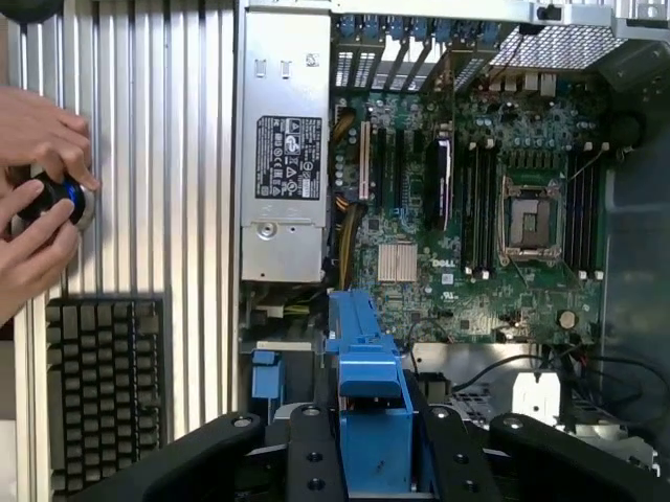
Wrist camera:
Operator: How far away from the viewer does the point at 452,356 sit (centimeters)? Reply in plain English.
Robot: From the lens, the point at 452,356 is about 49.5 cm away.
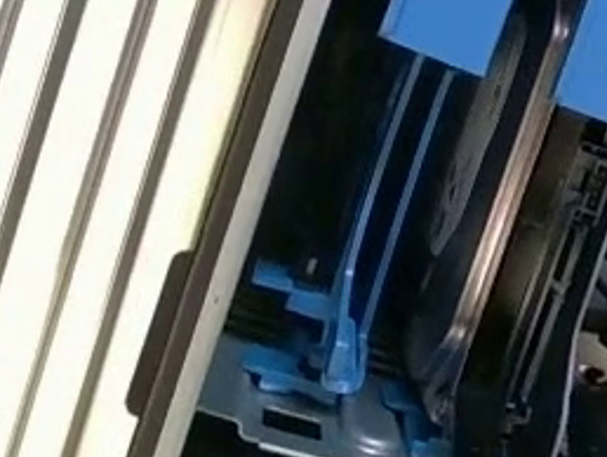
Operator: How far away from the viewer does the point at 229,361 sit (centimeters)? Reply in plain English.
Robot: From the lens, the point at 229,361 is about 20.3 cm away.
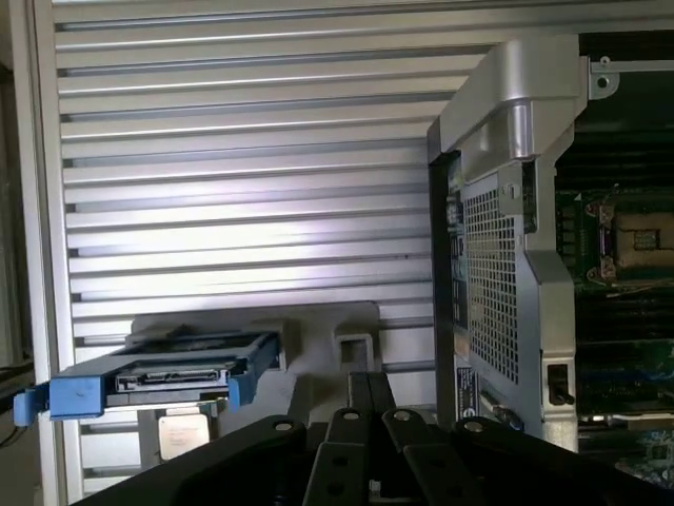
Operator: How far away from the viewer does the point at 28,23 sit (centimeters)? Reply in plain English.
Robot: From the lens, the point at 28,23 is about 37.0 cm away.
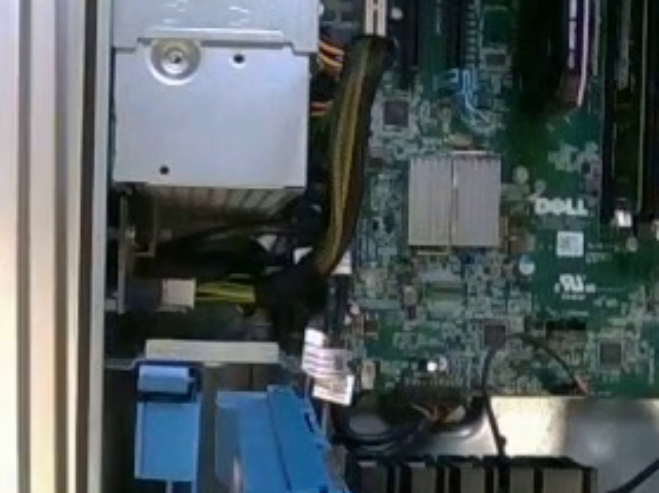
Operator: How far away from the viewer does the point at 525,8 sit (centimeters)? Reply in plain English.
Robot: From the lens, the point at 525,8 is about 44.3 cm away.
